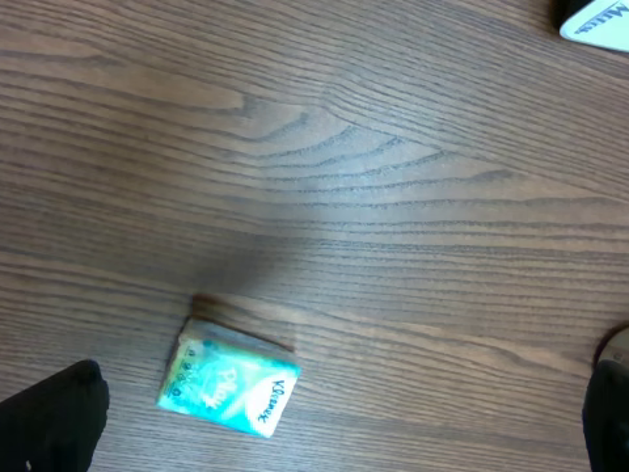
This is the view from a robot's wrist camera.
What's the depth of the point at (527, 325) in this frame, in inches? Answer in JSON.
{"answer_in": 12.2}
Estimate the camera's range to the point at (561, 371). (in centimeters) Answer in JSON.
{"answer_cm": 32.2}
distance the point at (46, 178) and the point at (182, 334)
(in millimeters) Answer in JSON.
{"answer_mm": 119}
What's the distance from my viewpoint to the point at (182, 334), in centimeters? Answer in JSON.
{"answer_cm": 24.9}
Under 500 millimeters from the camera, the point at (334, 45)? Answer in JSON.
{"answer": true}
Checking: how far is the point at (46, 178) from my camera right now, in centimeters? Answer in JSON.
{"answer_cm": 24.5}
